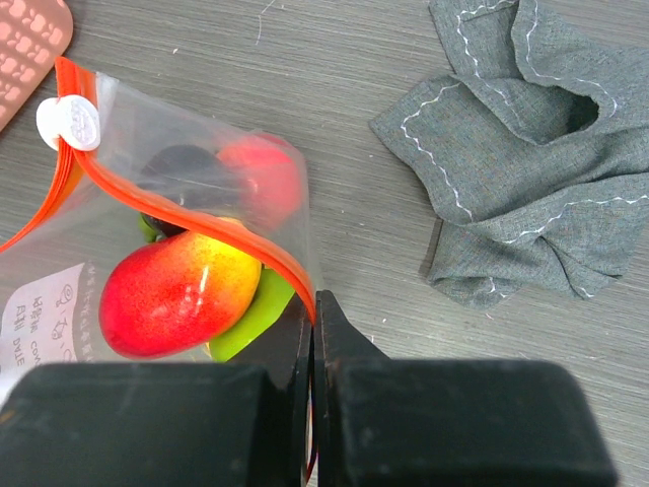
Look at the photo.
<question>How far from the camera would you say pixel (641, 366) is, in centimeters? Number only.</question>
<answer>35.7</answer>
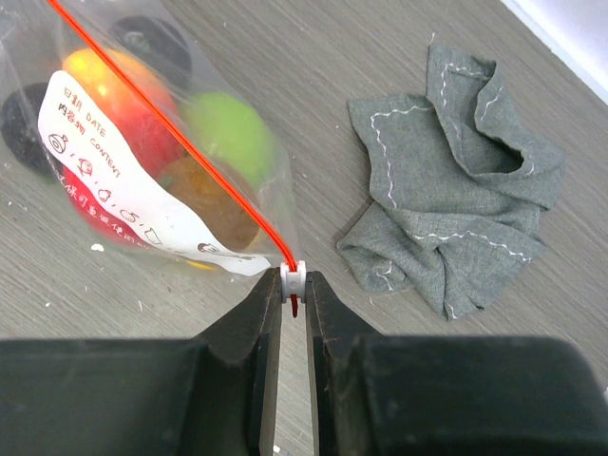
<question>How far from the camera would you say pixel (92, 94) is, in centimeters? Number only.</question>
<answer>17.8</answer>
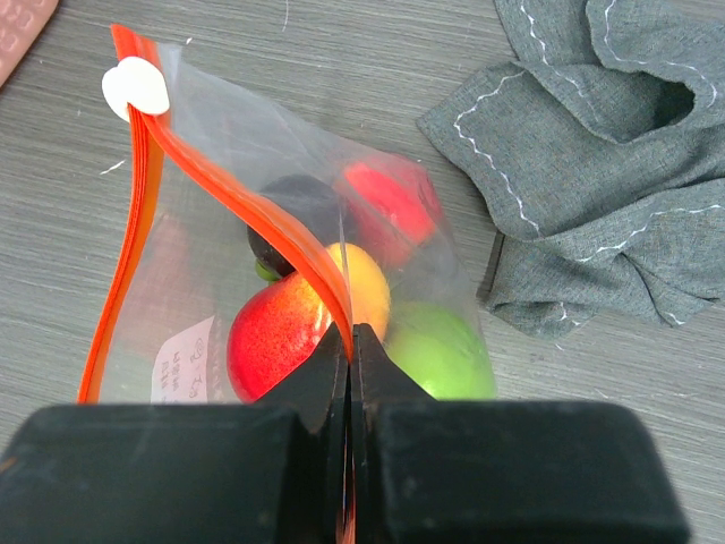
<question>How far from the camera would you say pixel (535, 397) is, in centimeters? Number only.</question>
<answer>34.9</answer>
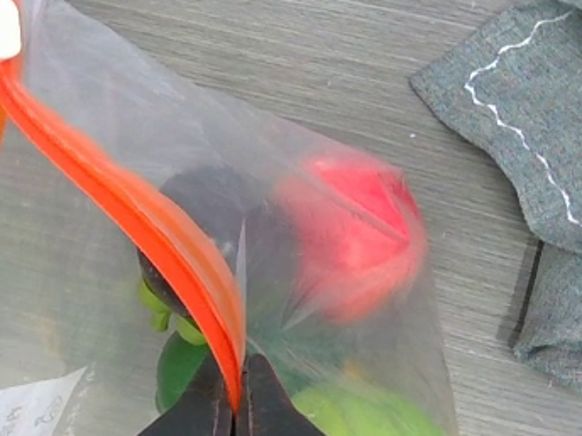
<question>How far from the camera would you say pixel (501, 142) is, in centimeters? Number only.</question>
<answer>35.2</answer>
